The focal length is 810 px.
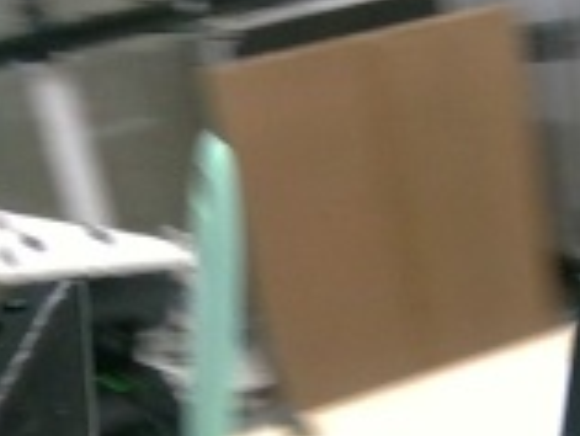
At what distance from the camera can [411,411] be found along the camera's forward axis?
593 millimetres

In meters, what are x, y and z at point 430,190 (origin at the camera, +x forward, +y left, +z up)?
(1.938, -0.329, 0.061)

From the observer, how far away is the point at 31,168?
2.51 meters

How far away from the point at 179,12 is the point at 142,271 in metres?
0.94

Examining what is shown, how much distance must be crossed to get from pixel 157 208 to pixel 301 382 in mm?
924

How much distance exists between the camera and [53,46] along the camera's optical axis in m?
1.07

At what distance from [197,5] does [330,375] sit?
3.530 feet

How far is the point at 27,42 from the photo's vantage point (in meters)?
1.07

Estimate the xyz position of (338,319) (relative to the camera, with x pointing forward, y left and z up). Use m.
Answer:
(1.933, -0.114, -0.247)

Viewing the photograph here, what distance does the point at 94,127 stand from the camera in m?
2.54

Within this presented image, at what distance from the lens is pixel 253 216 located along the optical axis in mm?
1857

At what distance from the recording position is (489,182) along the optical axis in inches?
77.63

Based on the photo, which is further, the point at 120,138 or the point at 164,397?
the point at 120,138

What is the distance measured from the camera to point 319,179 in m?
1.88

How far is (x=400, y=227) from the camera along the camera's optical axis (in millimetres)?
1930

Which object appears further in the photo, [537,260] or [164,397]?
[537,260]

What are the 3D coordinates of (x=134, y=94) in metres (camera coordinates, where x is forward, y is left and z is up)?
(2.555, 0.490, 0.384)

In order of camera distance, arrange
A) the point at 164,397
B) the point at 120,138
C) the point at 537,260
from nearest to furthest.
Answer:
the point at 164,397, the point at 537,260, the point at 120,138

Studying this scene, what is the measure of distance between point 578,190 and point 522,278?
39.9cm

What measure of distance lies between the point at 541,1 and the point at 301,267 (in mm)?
990

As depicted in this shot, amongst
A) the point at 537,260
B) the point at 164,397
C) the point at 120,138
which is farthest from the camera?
the point at 120,138

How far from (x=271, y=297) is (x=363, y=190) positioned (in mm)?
330
